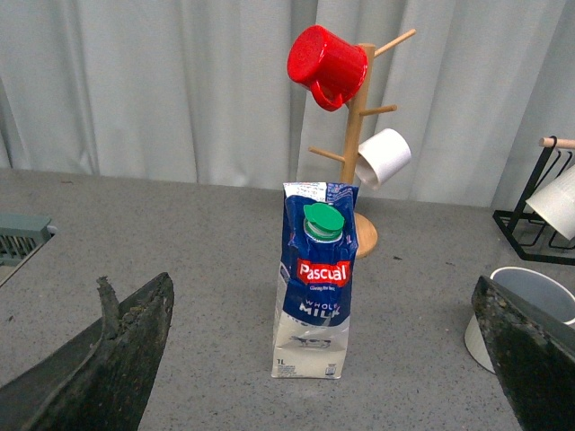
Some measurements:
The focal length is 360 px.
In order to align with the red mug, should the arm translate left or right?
right
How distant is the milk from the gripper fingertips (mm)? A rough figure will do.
184
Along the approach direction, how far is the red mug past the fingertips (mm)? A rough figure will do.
348
